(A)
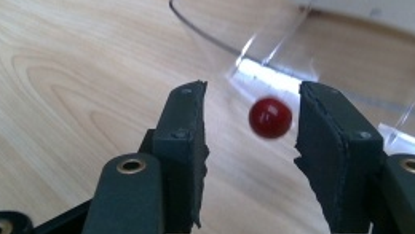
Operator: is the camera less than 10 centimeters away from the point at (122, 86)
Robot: no
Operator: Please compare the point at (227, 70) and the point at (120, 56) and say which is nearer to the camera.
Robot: The point at (227, 70), it seems.
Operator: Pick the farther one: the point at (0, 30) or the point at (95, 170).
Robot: The point at (0, 30) is further away.
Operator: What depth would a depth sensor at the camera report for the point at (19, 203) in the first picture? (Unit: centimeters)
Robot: Around 20.3 centimeters.
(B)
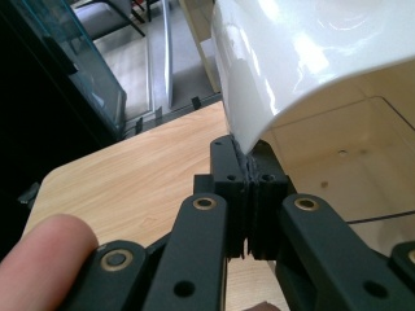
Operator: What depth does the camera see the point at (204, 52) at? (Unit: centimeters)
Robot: 167.3 centimeters.
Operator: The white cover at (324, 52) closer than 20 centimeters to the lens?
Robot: yes
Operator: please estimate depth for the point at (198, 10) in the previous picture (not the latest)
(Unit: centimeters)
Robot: Its depth is about 26.0 centimeters.
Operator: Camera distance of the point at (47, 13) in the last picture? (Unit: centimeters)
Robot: The camera is 127.4 centimeters from the point at (47, 13) in the last picture.
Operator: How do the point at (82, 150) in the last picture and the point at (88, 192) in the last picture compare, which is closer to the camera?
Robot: The point at (88, 192) in the last picture is the nearer one.
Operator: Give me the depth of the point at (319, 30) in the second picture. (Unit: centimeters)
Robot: Close to 8.6 centimeters.
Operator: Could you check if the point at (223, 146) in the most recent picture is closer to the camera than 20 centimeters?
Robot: yes
